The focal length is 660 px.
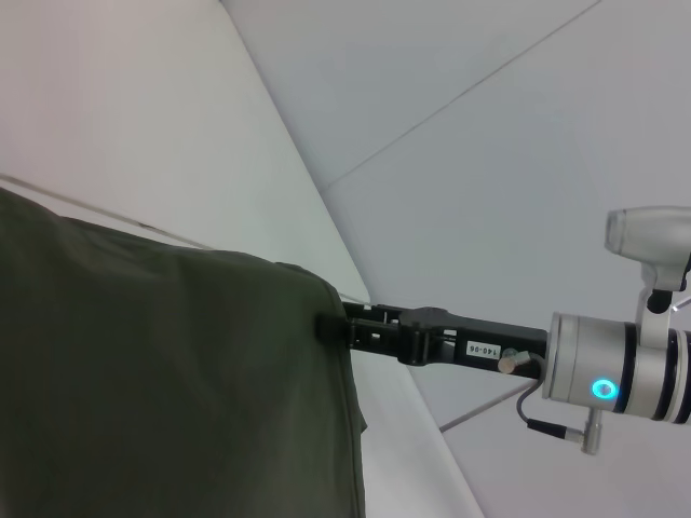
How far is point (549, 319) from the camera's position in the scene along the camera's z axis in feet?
2.693

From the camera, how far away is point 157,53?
698 mm

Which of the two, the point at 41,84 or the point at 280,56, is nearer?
the point at 41,84

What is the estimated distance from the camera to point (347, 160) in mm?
979

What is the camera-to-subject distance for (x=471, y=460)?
839 millimetres

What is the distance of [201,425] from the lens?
0.330 metres

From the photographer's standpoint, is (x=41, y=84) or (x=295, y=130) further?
(x=295, y=130)

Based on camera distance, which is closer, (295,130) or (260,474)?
(260,474)

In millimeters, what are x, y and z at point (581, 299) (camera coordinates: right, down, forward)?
(297, 44, 809)

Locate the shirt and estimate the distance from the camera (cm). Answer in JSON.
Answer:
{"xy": [163, 378], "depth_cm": 32.6}

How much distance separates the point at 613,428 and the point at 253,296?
0.539 meters

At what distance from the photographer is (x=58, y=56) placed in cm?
50.7

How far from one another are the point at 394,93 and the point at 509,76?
0.536 feet

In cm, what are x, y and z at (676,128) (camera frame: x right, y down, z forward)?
(40.1, -16.0, 78.8)

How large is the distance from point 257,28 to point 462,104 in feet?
1.234

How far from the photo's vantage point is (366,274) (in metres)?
0.935

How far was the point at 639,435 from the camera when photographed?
2.497ft

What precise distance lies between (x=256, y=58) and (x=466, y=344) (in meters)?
0.717
